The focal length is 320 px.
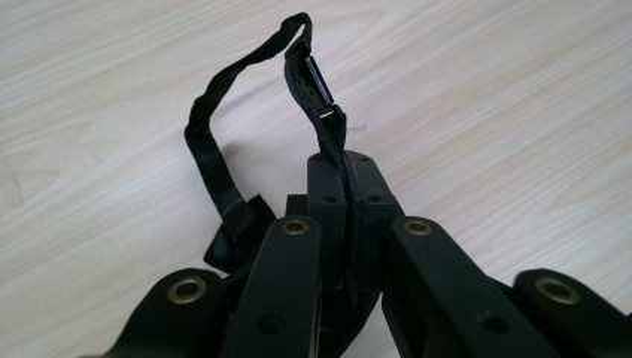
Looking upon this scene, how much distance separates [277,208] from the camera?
0.196 metres

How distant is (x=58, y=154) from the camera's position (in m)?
0.202

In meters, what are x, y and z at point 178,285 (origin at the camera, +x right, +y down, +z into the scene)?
(-0.027, 0.021, 0.062)

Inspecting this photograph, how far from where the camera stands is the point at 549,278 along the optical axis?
0.063 metres

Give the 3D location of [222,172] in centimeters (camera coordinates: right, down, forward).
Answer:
(-5.6, -0.4, 19.5)

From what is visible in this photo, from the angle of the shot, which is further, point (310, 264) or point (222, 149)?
point (222, 149)

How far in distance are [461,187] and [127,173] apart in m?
0.207

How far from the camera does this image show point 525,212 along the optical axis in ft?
0.643

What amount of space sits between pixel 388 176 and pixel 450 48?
10.5 centimetres

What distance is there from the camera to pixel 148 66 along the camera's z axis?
8.60 inches

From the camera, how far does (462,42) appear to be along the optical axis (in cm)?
22.5

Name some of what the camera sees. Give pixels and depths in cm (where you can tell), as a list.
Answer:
- black strap [224, 185]: 19.2 cm
- small rectangular buckle [319, 84]

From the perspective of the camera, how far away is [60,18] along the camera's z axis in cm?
22.7

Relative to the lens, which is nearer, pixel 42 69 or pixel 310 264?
pixel 310 264

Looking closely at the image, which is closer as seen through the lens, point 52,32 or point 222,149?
point 222,149

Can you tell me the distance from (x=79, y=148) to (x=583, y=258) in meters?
0.315

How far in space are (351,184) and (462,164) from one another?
137 millimetres

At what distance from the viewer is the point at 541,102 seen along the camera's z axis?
215 millimetres
